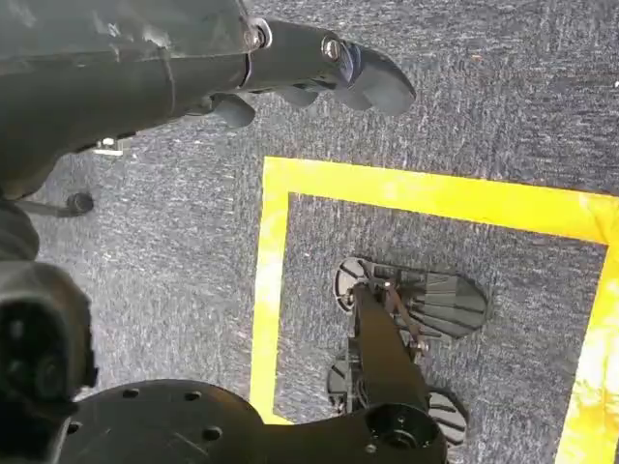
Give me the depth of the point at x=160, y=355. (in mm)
904 millimeters.

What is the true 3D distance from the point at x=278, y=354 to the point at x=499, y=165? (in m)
About 0.478 meters, straight-line.

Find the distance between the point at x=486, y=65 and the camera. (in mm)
Depth: 517 millimeters.

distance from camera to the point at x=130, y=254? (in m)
0.912 meters or so.

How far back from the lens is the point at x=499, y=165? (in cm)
The camera is 52.3 centimeters from the point at x=499, y=165.

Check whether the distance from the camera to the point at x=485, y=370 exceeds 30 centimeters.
yes

